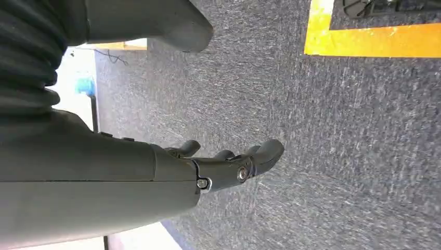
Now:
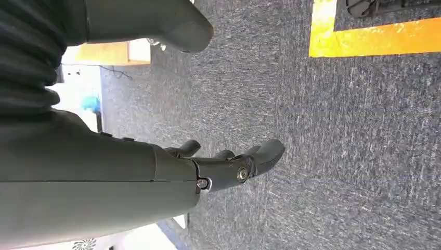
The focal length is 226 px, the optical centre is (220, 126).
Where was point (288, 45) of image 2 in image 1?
[285, 41]
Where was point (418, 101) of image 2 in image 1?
[404, 104]
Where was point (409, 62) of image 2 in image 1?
[398, 65]
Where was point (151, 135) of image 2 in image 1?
[146, 122]
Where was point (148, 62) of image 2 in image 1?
[144, 48]
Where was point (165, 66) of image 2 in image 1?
[162, 54]
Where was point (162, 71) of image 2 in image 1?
[158, 58]
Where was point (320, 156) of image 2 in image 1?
[309, 151]
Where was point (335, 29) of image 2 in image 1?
[330, 28]
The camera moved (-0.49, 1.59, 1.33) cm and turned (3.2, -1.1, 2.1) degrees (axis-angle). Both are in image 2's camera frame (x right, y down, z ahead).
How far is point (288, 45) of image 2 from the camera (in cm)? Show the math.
Same point in image 1: (285, 41)
Lens distortion: small
Without the rotation = (285, 41) rotated by (-3.2, 1.1, -2.1) degrees = (286, 52)
Disparity in y = 52 − 45 = 7 px, too small to triangulate
Depth by eye ≈ 64.8 cm
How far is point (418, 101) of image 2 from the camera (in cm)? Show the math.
Same point in image 1: (404, 104)
Lens distortion: small
Without the rotation = (404, 104) rotated by (-3.2, 1.1, -2.1) degrees = (410, 110)
Disparity in y = 110 − 101 = 9 px, too small to triangulate
Depth by eye ≈ 43.9 cm
